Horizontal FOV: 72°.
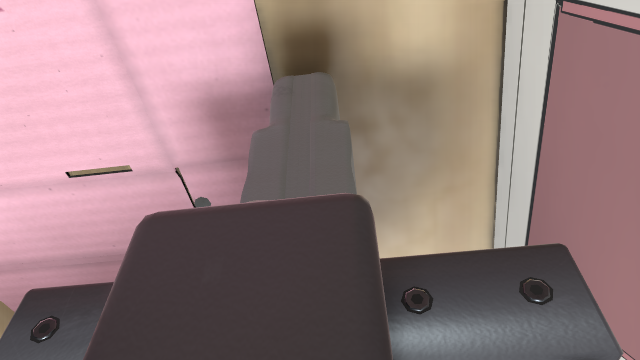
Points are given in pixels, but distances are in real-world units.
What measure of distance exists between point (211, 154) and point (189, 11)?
0.061 m

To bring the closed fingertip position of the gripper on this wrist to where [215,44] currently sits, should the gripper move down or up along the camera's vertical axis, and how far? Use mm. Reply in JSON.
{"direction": "up", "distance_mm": 23}

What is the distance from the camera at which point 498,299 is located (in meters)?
0.067

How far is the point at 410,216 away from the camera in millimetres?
218

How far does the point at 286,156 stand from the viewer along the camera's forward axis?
0.375 feet

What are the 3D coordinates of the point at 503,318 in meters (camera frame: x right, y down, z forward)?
(0.027, 0.020, 0.064)

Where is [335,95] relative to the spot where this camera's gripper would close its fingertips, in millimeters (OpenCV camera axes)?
(9, -1, -18)

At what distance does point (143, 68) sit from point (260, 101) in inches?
1.73

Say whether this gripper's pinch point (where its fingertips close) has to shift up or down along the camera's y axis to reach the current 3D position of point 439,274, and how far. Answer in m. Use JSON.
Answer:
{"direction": "down", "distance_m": 0.040}

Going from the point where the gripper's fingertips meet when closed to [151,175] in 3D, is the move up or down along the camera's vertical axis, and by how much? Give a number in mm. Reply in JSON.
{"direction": "down", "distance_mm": 23}

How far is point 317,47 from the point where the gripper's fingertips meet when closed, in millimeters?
23

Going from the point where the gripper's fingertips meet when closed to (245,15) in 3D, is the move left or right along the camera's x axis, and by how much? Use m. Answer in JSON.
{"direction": "left", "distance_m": 0.021}

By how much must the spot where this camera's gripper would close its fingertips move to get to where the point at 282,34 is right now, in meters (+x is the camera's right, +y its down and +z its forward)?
(-0.009, -0.026, -0.001)

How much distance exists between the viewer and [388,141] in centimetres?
18.7

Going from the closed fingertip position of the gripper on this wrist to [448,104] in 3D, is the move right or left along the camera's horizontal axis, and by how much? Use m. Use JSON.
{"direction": "right", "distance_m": 0.055}

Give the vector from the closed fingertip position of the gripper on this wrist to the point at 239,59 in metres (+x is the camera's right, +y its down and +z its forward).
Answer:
(-0.025, -0.018, 0.003)

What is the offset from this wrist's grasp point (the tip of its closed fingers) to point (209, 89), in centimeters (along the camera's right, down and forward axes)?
(-3.8, -0.9, 1.2)

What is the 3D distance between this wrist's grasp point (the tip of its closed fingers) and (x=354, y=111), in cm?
2.7

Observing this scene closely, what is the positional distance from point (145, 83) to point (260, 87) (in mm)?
43

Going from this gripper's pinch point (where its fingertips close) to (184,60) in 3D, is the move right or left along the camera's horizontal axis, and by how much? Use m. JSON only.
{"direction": "left", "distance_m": 0.045}
